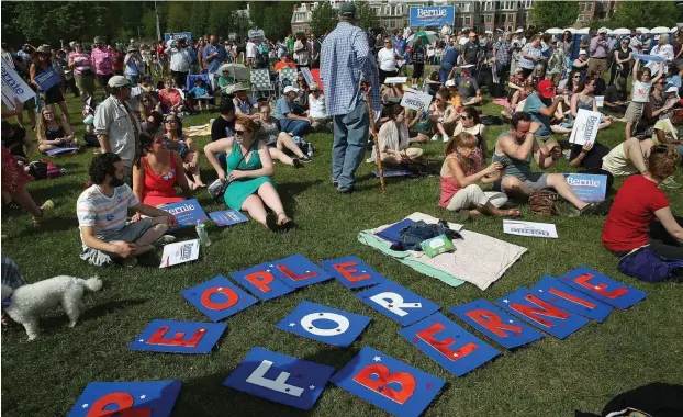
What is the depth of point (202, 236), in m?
5.66
